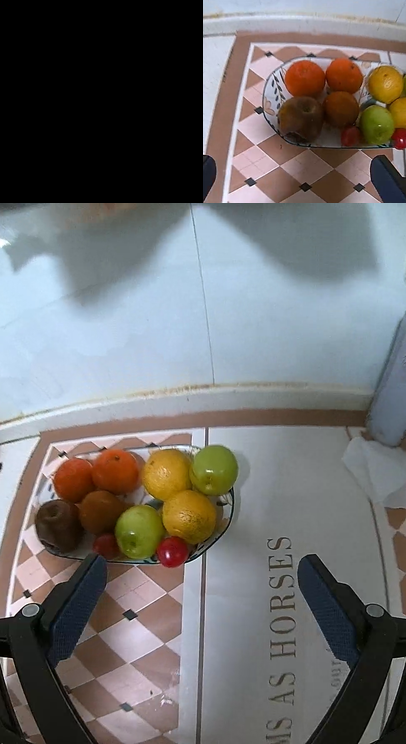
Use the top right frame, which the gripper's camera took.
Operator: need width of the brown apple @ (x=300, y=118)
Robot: about 2.5 in
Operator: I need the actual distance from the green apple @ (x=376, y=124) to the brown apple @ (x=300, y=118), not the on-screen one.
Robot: about 4.2 in
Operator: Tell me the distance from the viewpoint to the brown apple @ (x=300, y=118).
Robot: about 10.2 in
